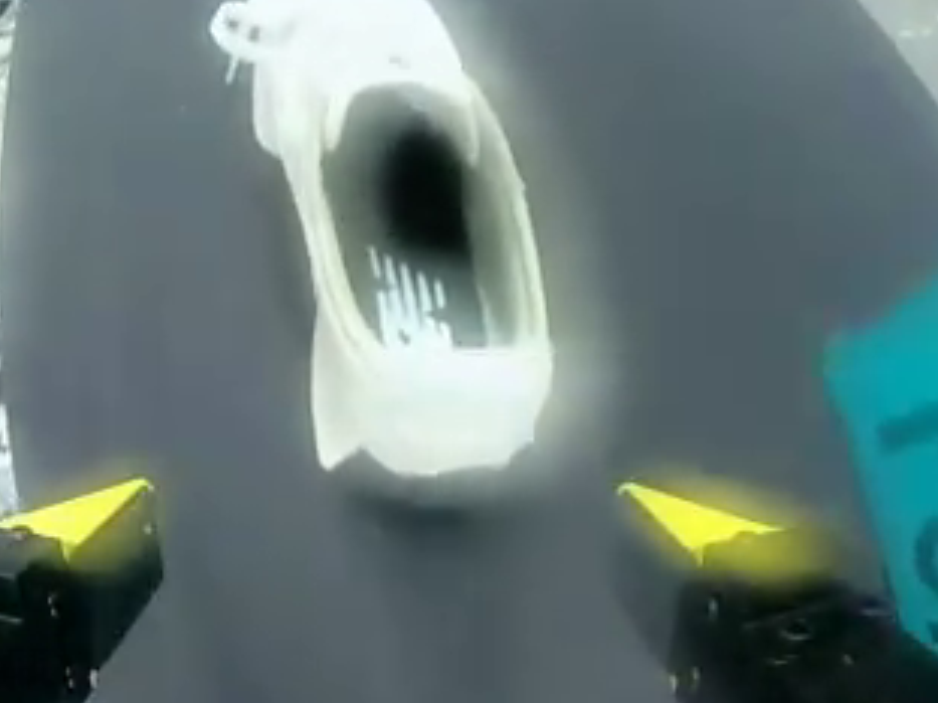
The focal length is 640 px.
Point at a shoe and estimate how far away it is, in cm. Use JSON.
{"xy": [408, 315], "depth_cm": 25.2}
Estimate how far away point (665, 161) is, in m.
0.338
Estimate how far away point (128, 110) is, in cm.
33.3
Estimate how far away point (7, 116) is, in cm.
33.0
